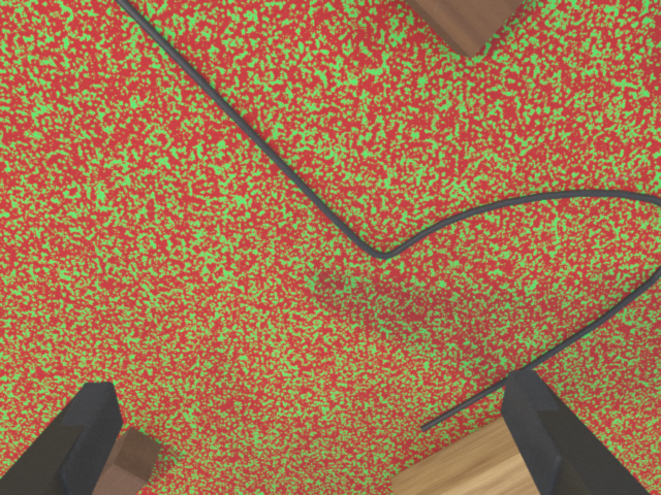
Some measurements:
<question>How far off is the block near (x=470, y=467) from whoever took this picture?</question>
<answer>It's about 24.3 cm away.</answer>
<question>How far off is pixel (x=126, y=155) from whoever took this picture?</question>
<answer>It's about 19.1 cm away.</answer>
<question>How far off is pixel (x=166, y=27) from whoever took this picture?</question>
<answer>It's about 17.1 cm away.</answer>
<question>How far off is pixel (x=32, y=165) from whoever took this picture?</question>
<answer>It's about 19.1 cm away.</answer>
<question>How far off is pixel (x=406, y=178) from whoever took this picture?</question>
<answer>It's about 19.7 cm away.</answer>
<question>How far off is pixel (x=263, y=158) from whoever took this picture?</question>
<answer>It's about 19.2 cm away.</answer>
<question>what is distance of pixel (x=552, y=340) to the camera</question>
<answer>About 23.4 cm.</answer>
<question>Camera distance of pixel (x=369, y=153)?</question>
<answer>Depth: 19.2 cm.</answer>
